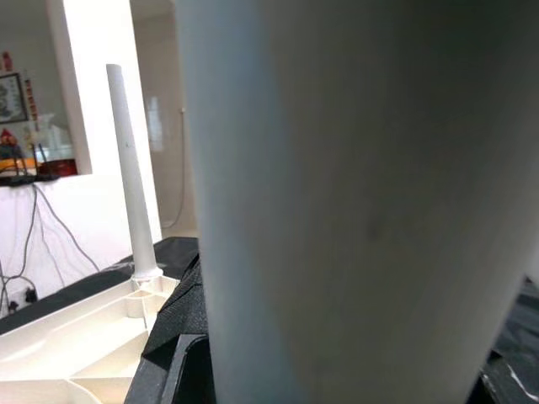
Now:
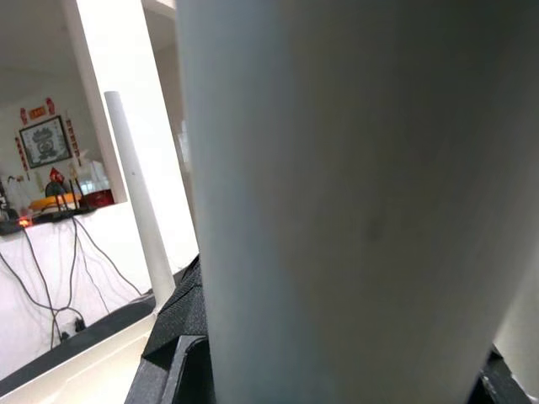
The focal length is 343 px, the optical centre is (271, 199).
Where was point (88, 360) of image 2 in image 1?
[79, 317]
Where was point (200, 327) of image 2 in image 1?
on the gripper
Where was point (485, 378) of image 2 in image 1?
on the gripper
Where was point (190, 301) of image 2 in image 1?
on the gripper
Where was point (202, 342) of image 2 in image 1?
on the gripper
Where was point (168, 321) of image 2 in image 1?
on the gripper
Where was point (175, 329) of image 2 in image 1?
on the gripper
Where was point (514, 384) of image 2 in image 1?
on the gripper
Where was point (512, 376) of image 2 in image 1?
on the gripper
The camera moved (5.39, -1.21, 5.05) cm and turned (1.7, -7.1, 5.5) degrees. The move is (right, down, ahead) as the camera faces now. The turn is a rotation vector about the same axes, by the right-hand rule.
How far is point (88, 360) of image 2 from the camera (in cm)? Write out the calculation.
In image 1: (79, 317)
Lens distortion: small
Corrected for the turn = (79, 317) rotated by (-1.7, 7.1, -5.5) degrees = (141, 337)
Parallax in x = 141 - 88 = 53 px
Pixels from centre = 141 - 271 = -130 px
Depth = (focal length * move right - pixels from centre * move ahead) / parallax = (343 * 5.39 - (-130) * 5.05) / 53 = (1848.77 - (-656.5)) / 53 = 2505.27 / 53 = 47.3 cm
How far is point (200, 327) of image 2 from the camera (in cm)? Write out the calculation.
In image 1: it moves with the camera, so can't triangulate
Depth ~ 6.8 cm
